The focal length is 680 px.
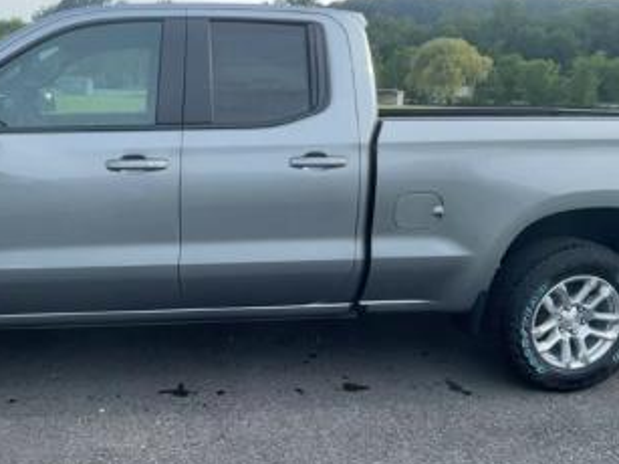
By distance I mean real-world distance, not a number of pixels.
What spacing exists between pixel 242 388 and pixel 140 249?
38.2 inches

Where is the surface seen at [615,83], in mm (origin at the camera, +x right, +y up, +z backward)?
(34566, 17025, -85396)

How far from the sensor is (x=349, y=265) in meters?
3.49

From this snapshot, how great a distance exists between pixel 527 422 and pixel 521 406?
18 cm

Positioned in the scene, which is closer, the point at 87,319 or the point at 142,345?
the point at 87,319

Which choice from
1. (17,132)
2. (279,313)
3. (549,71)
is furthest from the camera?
(549,71)

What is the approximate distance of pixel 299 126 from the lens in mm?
3336

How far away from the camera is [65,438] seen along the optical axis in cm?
298

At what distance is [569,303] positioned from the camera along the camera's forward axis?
385 cm

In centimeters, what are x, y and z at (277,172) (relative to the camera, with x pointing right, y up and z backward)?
(-16, 28, -328)

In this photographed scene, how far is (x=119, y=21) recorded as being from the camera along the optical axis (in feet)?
10.7

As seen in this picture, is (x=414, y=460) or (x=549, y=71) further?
(x=549, y=71)

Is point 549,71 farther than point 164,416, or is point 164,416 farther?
point 549,71

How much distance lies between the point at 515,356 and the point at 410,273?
0.74 m

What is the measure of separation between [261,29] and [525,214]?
63.8 inches

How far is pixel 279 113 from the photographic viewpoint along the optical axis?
11.0 feet

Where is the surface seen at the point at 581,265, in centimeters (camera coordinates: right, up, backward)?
(138, -17, -380)

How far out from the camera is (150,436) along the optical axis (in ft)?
10.0

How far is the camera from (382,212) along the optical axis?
348 centimetres

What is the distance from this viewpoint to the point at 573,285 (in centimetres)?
388

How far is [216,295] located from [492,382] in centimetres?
164

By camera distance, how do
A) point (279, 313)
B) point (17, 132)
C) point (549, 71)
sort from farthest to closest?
1. point (549, 71)
2. point (279, 313)
3. point (17, 132)

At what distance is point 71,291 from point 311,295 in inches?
47.6
